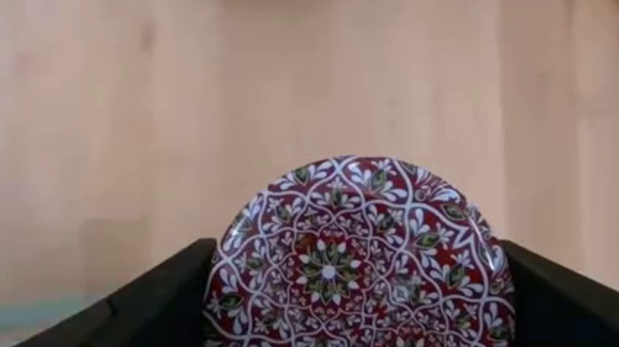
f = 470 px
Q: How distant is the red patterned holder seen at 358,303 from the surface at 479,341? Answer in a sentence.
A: The distance separating the surface at 479,341 and the red patterned holder seen at 358,303 is roughly 23 millimeters.
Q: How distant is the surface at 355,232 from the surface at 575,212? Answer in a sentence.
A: The distance separating the surface at 575,212 and the surface at 355,232 is roughly 276 millimeters.
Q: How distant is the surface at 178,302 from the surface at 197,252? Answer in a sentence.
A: The distance separating the surface at 197,252 and the surface at 178,302 is roughly 18 millimeters.
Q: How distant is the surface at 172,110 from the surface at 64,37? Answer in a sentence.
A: The distance separating the surface at 64,37 and the surface at 172,110 is roughly 92 millimeters.
